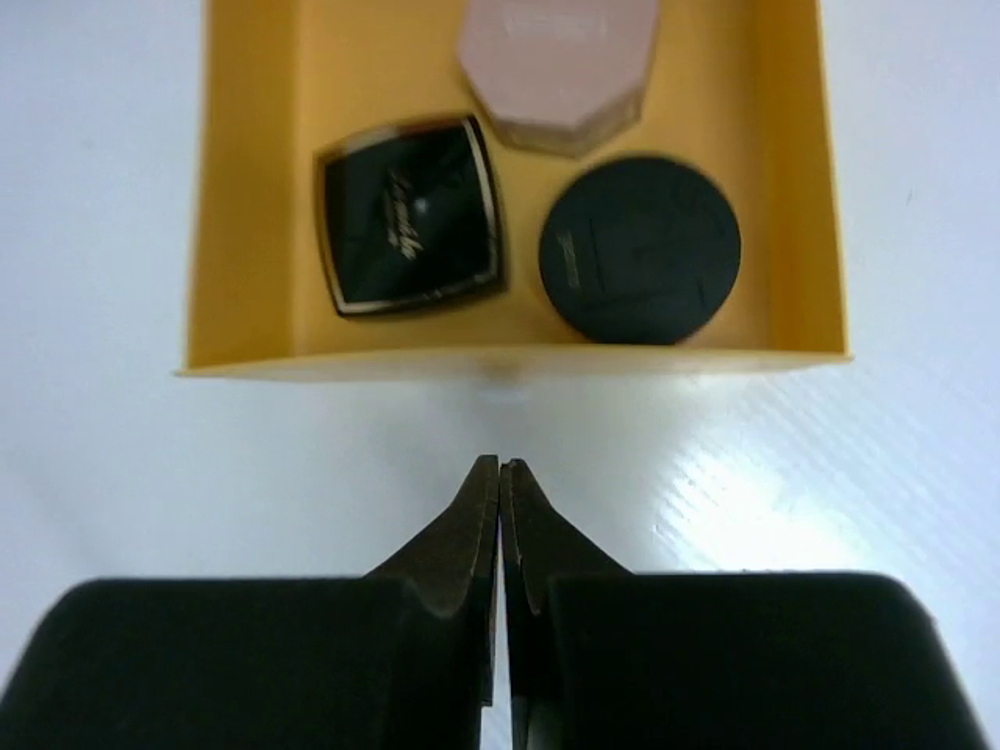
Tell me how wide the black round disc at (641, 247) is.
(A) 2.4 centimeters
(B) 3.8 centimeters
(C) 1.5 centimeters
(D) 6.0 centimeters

(D) 6.0 centimeters

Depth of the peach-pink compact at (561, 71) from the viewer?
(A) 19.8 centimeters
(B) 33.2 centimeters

(A) 19.8 centimeters

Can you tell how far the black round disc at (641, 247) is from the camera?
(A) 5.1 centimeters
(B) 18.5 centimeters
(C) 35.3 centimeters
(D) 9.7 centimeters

(B) 18.5 centimeters

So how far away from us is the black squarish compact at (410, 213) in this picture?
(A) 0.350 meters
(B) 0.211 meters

(B) 0.211 meters

